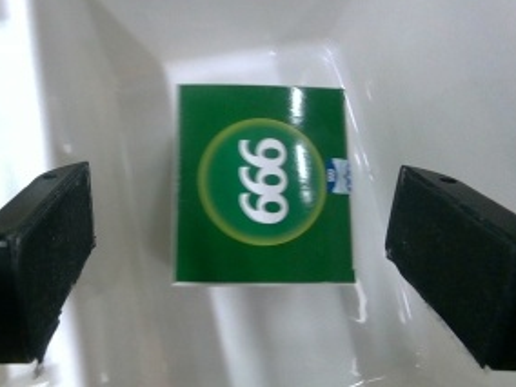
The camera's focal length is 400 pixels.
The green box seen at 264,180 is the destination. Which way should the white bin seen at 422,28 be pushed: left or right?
left
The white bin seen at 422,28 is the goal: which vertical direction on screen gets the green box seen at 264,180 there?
up
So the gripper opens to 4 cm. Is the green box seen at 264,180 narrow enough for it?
No.
